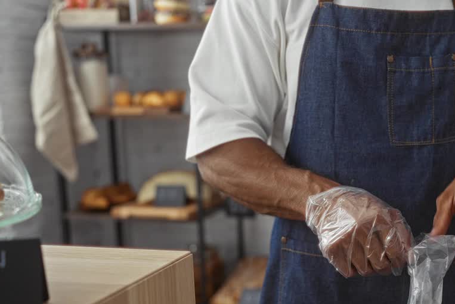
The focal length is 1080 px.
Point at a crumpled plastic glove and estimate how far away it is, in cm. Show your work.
Pixel: (359, 232)
Endpoints: (309, 200), (406, 263)
Apparent size = √((406 - 309)² + (263 - 200)²) = 116 px
Real size ≈ 16.6 cm
Distance = focal length · real size / apparent size = 1080 · 16.6 / 116 = 154.6 cm
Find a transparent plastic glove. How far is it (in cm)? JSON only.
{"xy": [429, 303], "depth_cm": 151.1}
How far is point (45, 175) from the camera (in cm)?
321.7
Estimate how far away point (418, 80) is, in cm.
172.5
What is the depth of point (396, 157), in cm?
172.5
